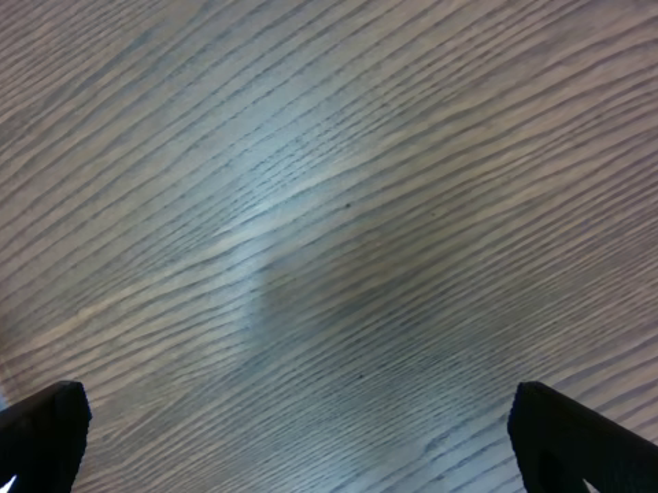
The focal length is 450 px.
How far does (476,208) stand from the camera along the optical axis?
25.2cm

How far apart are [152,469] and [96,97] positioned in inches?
8.80

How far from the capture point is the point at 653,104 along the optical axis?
25.0 centimetres

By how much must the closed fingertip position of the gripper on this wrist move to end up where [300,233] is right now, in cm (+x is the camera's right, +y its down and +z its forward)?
(-0.8, -4.2, 15.7)

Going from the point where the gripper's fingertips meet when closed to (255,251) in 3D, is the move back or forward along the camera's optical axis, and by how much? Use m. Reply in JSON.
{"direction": "forward", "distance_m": 0.158}

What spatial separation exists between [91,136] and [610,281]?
0.30m

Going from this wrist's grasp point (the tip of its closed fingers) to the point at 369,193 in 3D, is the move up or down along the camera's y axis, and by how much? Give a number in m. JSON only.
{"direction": "up", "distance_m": 0.064}

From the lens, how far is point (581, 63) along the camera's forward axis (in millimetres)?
248

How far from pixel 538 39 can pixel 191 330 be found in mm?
251

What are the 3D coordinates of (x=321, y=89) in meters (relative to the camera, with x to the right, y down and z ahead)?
(-0.005, -0.087, 0.246)

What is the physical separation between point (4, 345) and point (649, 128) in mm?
389

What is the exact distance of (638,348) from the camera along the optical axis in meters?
0.26

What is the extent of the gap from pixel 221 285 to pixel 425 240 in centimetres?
11.9

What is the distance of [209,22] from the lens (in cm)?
24.2

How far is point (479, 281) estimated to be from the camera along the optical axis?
255mm

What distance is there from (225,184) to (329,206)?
0.06 m

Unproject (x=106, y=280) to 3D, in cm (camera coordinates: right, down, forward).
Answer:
(-13.2, 2.0, 25.2)

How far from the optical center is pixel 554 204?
25.3cm

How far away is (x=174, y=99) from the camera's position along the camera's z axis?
245mm

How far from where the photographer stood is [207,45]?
243 mm

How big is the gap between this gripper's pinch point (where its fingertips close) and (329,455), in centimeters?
18.9

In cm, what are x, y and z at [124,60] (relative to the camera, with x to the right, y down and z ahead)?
(-11.7, -10.6, 24.3)
